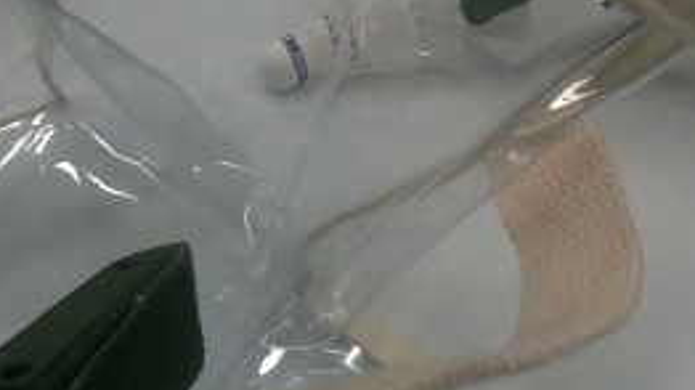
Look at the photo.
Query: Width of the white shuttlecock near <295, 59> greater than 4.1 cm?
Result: No
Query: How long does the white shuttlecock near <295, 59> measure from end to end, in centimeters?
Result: 4.6
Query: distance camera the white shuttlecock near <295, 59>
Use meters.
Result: 0.303
